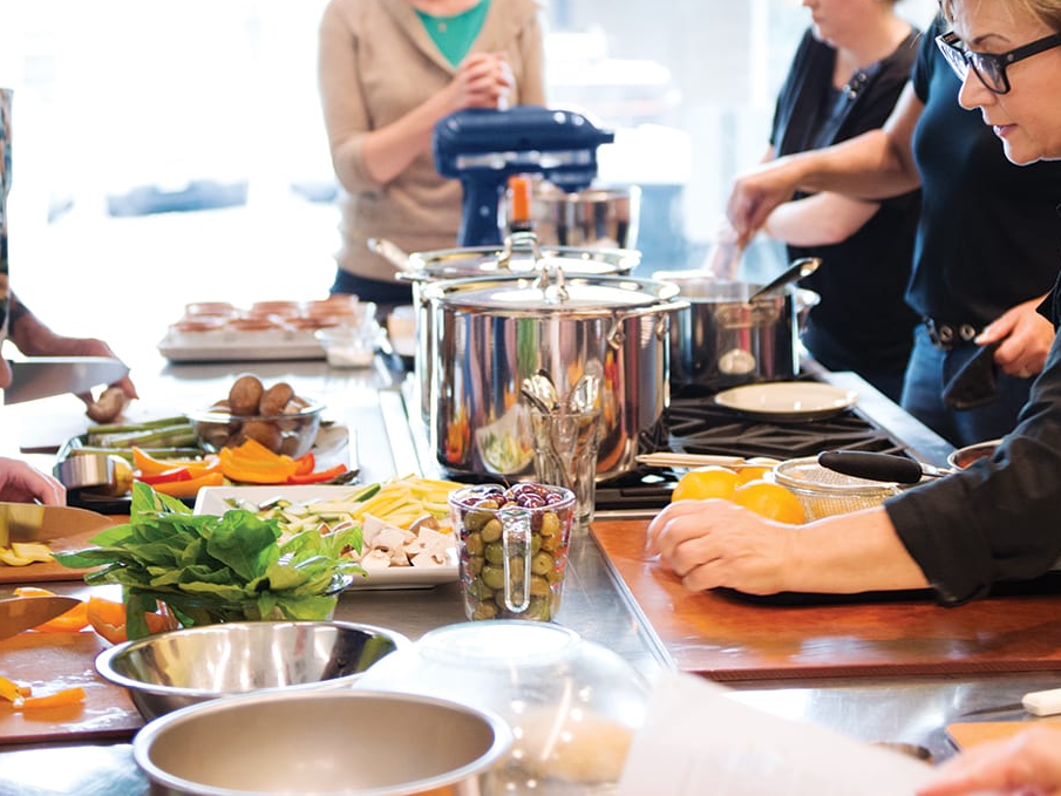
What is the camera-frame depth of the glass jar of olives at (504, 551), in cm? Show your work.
Edges: (517, 483), (517, 619)
Physical span across the view: about 13.1 cm
Apparent span = 619 - 483 = 136 px
Focal length: about 1750 px
Distance from the camera = focal length * physical span / apparent span = 1750 * 13.1 / 136 = 168.6 cm
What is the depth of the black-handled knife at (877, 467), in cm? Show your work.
Edges: (817, 457), (948, 474)
Physical span across the view: about 14.7 cm
Apparent span = sqrt((948 - 817)^2 + (474 - 457)^2) = 132 px
Distance from the camera = focal length * physical span / apparent span = 1750 * 14.7 / 132 = 194.9 cm
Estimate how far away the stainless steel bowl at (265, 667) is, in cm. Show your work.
Edges: (115, 685), (393, 631)
Physical span across the view: about 23.1 cm
Apparent span = sqrt((393 - 115)^2 + (685 - 631)^2) = 283 px
Distance from the camera = focal length * physical span / apparent span = 1750 * 23.1 / 283 = 142.8 cm
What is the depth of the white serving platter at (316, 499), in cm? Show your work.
Edges: (195, 510), (449, 510)
Physical span across the view: about 29.8 cm
Apparent span = 449 - 195 = 254 px
Distance from the camera = focal length * physical span / apparent span = 1750 * 29.8 / 254 = 205.3 cm
